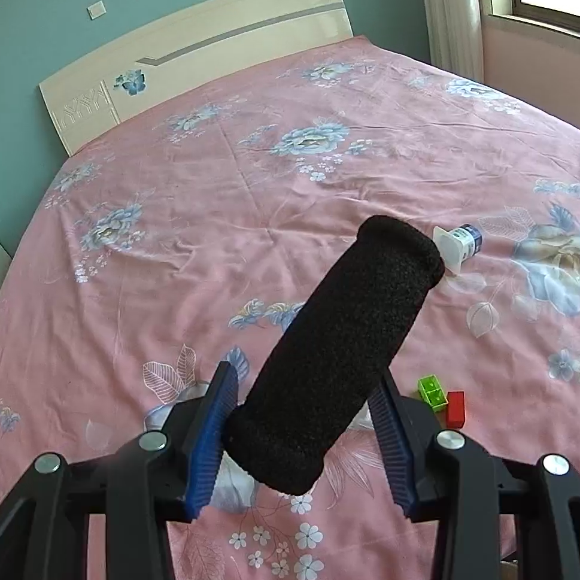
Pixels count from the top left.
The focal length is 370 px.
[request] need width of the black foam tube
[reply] approx. 2.9 cm
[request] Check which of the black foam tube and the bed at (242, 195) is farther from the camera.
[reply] the bed
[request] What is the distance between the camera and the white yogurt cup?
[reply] approx. 51.0 cm
